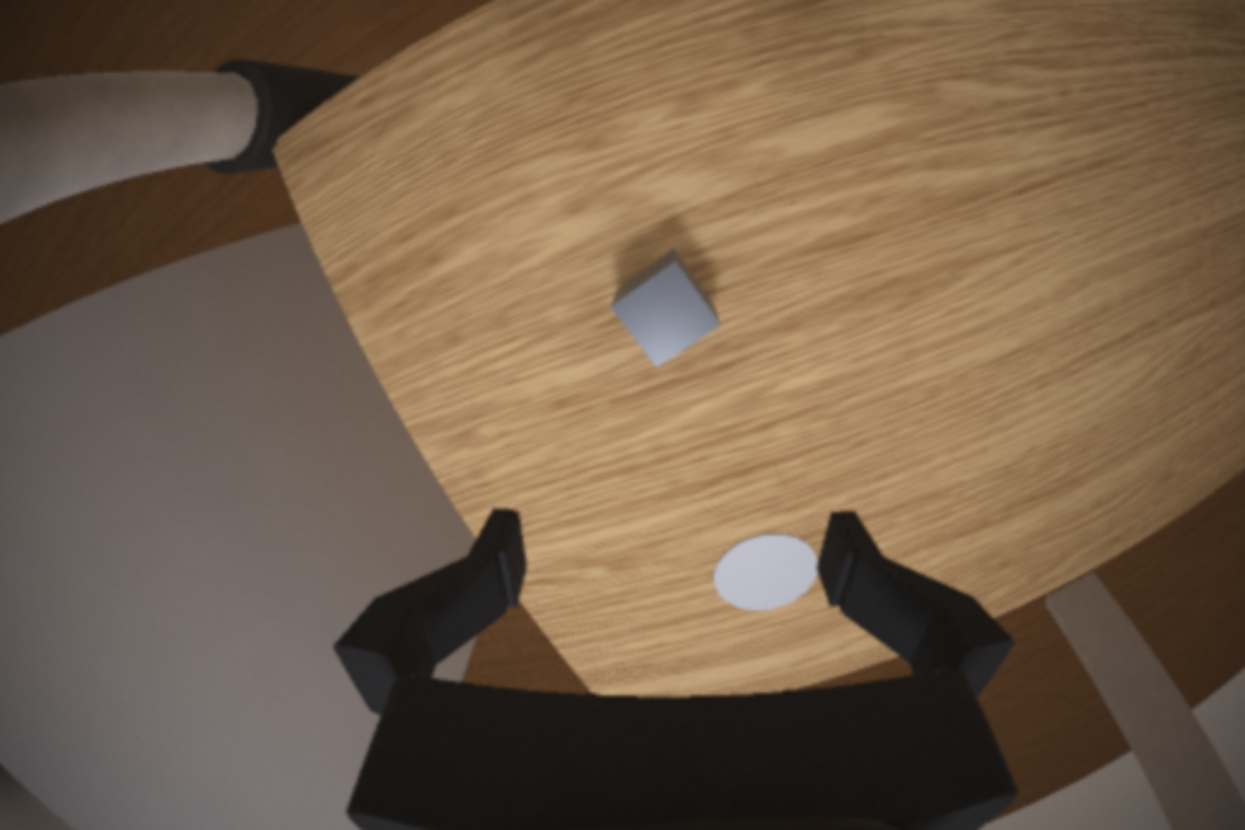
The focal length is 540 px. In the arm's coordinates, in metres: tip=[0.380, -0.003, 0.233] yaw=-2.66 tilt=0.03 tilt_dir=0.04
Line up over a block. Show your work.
Block: at (664, 307)
Spot straight below the gripper: (671, 326)
Error right in the image ≈ -0.004 m
Error up in the image ≈ 0.012 m
Image right, in the arm's axes = (cos(yaw), sin(yaw)) = (cos(-2.66), sin(-2.66)) = (-0.886, -0.463)
Image up, in the arm's axes = (-sin(yaw), cos(yaw)) = (0.463, -0.886)
Move = error right * image right + error up * image up = -0.004 * (-0.886, -0.463) + 0.012 * (0.463, -0.886) = (0.009, -0.009) m
Goal = tip + move = (0.380, -0.003) + (0.009, -0.009) = (0.389, -0.012) m
Distance to move = sqrt(0.009^2 + (-0.009)^2) = 0.013 m
Lined up to begin with (within 0.02 m)? 0.013 < 0.02, so yes
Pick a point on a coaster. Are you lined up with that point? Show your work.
Coaster: at (766, 570)
Spot straight below the gripper: (671, 326)
Error right in the image ≈ 0.091 m
Error up in the image ≈ -0.228 m
Image right, in the arm's axes = (cos(yaw), sin(yaw)) = (cos(-2.66), sin(-2.66)) = (-0.886, -0.463)
Image up, in the arm's axes = (-sin(yaw), cos(yaw)) = (0.463, -0.886)
Move = error right * image right + error up * image up = 0.091 * (-0.886, -0.463) + (-0.228) * (0.463, -0.886) = (-0.186, 0.160) m
Goal = tip + move = (0.380, -0.003) + (-0.186, 0.160) = (0.194, 0.157) m
Distance to move = sqrt((-0.186)^2 + 0.160^2) = 0.245 m
Lined up (within 0.02 m)? 0.245 >= 0.02, so no
